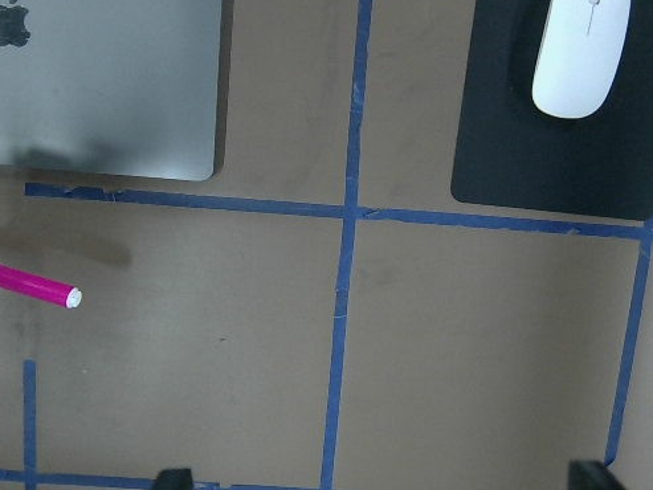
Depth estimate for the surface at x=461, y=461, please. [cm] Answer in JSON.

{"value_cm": 51.4}

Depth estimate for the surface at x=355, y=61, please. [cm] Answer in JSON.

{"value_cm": 46.2}

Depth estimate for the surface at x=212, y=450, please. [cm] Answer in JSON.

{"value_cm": 51.0}

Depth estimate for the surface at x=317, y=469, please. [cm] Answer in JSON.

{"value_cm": 51.3}

